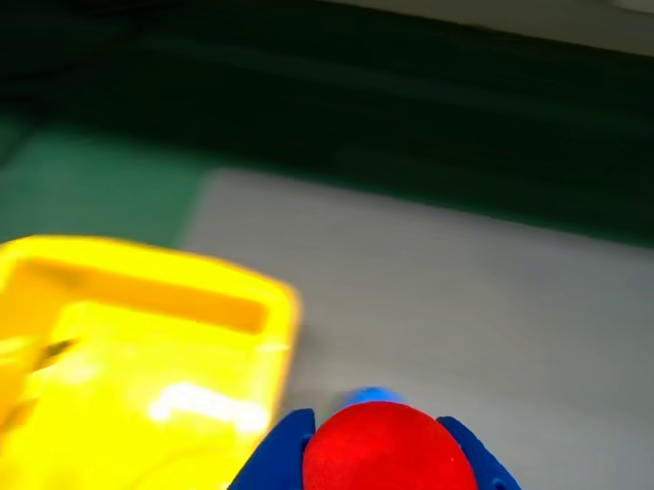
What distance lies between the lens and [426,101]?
0.317 metres

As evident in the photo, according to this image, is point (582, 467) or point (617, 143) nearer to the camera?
point (582, 467)

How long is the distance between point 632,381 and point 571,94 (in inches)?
10.19

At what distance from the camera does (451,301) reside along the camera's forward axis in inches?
9.22

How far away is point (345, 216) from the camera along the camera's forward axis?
0.843 feet

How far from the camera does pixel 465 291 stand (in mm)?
238

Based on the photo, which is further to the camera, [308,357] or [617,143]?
[617,143]

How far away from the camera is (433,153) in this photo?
0.949 feet

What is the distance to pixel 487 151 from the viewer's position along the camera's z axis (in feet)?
0.965

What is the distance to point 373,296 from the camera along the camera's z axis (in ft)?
0.758

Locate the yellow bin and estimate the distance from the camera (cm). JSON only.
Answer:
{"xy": [281, 306], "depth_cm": 16.8}

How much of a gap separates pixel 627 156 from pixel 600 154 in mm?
25

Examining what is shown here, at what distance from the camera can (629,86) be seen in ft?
1.119

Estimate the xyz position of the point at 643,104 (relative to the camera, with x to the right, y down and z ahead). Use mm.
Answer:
(303, -138, 330)

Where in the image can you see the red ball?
(383, 448)

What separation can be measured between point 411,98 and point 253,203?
0.573 feet

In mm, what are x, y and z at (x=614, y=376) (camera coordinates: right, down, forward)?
(176, 77, 213)

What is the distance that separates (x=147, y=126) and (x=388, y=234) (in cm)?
21.0
